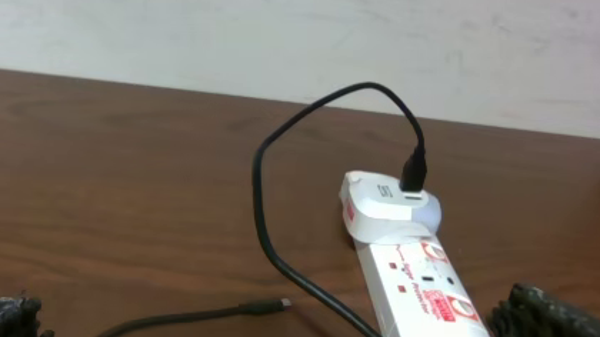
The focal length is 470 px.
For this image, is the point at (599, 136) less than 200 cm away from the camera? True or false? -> true
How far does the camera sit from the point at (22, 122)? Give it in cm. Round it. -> Approximately 46 cm.
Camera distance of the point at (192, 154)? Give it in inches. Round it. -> It's 18 in away.
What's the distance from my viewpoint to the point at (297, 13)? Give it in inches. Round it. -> 22 in, roughly.
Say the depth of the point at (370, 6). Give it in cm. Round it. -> Depth: 56 cm.
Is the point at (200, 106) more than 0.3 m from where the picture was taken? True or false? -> true
